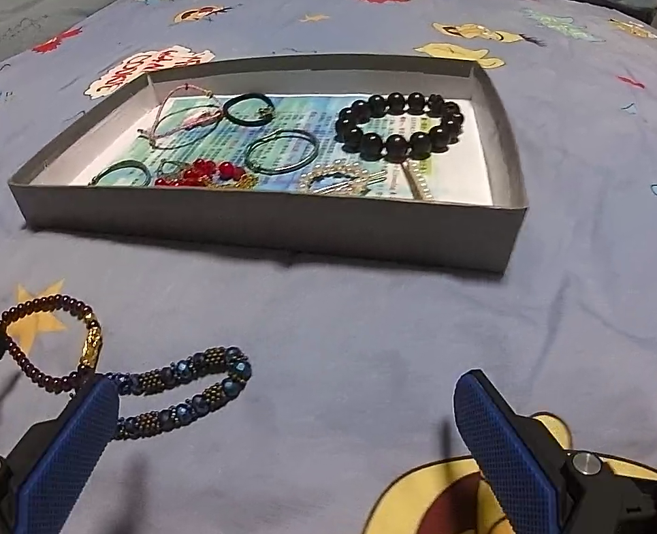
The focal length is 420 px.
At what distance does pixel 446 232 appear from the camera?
16.6cm

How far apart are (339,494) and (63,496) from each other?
0.082 m

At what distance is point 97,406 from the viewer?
0.294ft

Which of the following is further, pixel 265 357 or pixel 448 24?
pixel 448 24

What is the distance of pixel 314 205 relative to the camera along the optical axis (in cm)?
17.0

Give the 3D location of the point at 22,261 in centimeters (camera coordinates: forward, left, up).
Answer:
(19.9, 17.9, 0.3)

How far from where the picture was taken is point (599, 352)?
0.138 metres

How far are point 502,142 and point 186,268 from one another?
0.579 feet

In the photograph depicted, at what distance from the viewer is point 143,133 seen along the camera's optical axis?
300 mm

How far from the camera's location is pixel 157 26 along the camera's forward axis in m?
0.609

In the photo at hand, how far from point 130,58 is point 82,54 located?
0.153 metres

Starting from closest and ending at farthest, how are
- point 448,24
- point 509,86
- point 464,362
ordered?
point 464,362
point 509,86
point 448,24

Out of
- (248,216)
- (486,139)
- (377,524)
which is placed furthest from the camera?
(486,139)

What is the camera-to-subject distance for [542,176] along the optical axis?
0.743 ft

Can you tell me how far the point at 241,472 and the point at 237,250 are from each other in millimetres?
103

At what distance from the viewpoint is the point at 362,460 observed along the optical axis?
0.124 metres

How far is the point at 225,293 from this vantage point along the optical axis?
176 millimetres

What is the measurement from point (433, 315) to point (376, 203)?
0.049 metres

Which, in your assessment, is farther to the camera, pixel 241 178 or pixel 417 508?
pixel 241 178

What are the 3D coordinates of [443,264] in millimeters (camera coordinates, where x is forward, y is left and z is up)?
(177, -50, 1)

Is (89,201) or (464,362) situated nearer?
(464,362)

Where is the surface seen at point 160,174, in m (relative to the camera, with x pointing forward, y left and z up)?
(0.253, 0.109, 0.061)

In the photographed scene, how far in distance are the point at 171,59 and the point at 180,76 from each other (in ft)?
0.492
